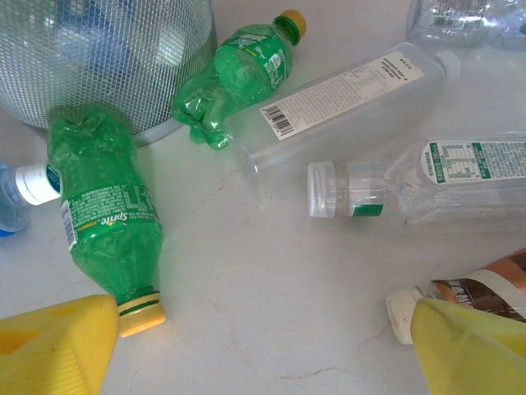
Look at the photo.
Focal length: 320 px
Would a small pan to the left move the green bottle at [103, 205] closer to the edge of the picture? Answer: No
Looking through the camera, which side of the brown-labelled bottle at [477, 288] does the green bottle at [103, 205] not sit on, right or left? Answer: Right
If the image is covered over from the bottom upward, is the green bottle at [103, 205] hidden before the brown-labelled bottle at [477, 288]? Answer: No
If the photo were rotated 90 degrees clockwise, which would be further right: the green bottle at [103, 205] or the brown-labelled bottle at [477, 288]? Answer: The green bottle
